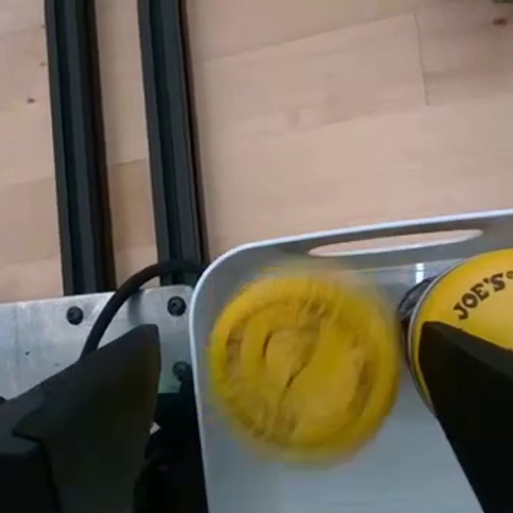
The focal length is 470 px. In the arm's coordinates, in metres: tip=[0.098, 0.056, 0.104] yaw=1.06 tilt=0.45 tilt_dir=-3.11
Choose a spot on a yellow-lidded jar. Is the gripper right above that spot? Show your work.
Yellow-lidded jar: at (305, 334)
Where the gripper would land: (289, 341)
Offset right in the picture ≈ 0.004 m
Offset up in the picture ≈ 0.001 m
Picture right, in the arm's axes = (cos(yaw), sin(yaw)) = (cos(1.06), sin(1.06)) = (0.489, 0.872)
Picture up, in the arm's axes = (-sin(yaw), cos(yaw)) = (-0.872, 0.489)
Move = offset right * picture right + offset up * picture up = 0.004 * (0.489, 0.872) + 0.001 * (-0.872, 0.489) = (0.001, 0.004) m
Goal = tip + move = (0.098, 0.056) + (0.001, 0.004) = (0.099, 0.060) m
Distance to move = sqrt(0.001^2 + 0.004^2) = 0.004 m
Lined up (within 0.02 m)? 0.004 < 0.02, so yes
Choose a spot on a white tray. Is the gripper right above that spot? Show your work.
White tray: at (402, 481)
Where the gripper would land: (289, 341)
Offset right in the picture ≈ 0.035 m
Offset up in the picture ≈ -0.075 m
Picture right, in the arm's axes = (cos(yaw), sin(yaw)) = (cos(1.06), sin(1.06)) = (0.489, 0.872)
Picture up, in the arm's axes = (-sin(yaw), cos(yaw)) = (-0.872, 0.489)
Move = offset right * picture right + offset up * picture up = 0.035 * (0.489, 0.872) + (-0.075) * (-0.872, 0.489) = (0.083, -0.006) m
Goal = tip + move = (0.098, 0.056) + (0.083, -0.006) = (0.181, 0.050) m
Distance to move = sqrt(0.083^2 + (-0.006)^2) = 0.083 m
Lined up (within 0.02 m)? 0.083 >= 0.02, so no
